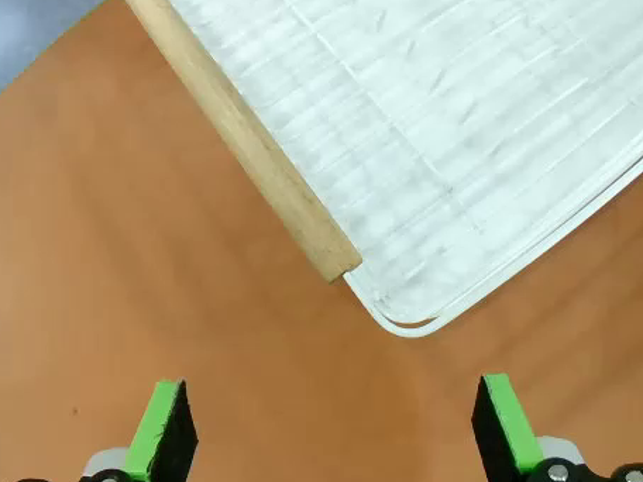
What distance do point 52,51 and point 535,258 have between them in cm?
37.9

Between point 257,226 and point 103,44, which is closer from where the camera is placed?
point 257,226

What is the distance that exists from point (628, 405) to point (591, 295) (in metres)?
0.075

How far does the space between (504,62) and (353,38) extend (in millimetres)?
98

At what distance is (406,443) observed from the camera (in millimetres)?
281

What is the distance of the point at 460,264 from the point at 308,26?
0.181 metres

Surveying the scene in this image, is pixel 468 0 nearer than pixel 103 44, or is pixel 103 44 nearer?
pixel 468 0

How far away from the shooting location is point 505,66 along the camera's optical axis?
0.297 m

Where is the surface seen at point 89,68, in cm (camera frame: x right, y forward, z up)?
(-17.3, 34.1, 12.9)

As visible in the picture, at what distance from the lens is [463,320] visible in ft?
0.939

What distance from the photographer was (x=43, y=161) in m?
0.336

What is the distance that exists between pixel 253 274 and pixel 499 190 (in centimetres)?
15.5

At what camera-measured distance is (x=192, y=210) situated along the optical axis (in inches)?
12.41

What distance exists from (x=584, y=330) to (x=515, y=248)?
67mm

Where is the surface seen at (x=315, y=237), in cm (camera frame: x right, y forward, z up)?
(-0.2, 16.4, 0.1)

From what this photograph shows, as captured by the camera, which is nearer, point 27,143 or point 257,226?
point 257,226

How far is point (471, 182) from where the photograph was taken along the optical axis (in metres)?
0.292

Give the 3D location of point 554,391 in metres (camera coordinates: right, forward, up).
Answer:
(0.139, 0.274, -0.089)

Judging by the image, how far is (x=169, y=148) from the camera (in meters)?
0.323

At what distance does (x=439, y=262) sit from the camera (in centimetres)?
28.8

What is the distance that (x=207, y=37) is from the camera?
325 mm
